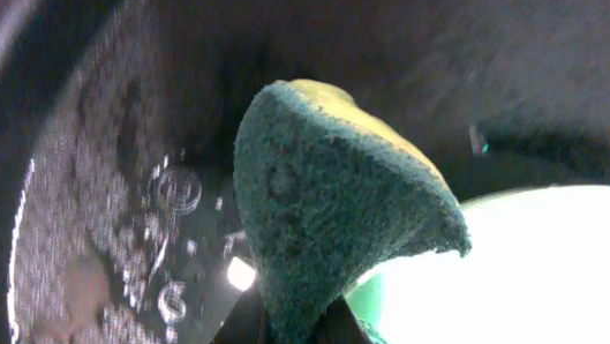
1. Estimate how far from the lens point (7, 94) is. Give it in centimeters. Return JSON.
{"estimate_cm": 10.8}
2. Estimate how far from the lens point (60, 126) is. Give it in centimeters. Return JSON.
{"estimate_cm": 11.3}
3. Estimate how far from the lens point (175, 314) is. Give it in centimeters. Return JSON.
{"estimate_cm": 13.1}
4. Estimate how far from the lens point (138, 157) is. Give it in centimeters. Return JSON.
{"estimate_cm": 11.8}
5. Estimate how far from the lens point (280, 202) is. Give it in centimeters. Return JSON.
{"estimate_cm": 6.8}
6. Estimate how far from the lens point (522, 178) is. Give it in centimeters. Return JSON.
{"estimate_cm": 12.9}
